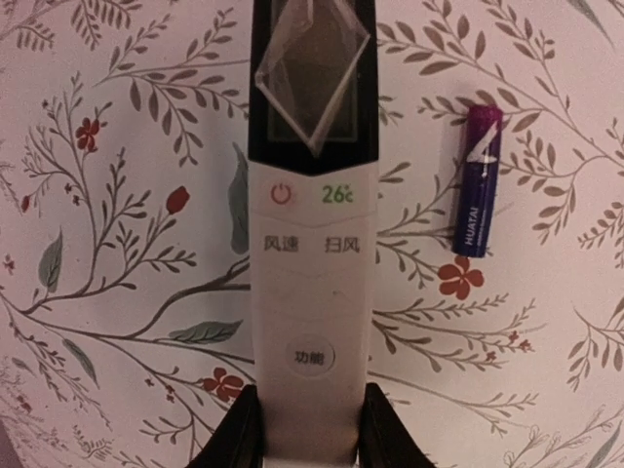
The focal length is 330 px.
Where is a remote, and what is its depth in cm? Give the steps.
Position in the image: (313, 140)
Endpoints: (250, 233), (375, 233)
Size in the image = 375 − 250 = 125 px
Actual size ≈ 2.7 cm
Distance = focal length × actual size / size in the image = 330 × 2.7 / 125 = 7.1 cm
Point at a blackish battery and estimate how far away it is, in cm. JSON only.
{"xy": [480, 175], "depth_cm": 8.1}
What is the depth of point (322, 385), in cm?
7.6
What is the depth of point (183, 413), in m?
0.117
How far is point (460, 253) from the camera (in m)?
0.088
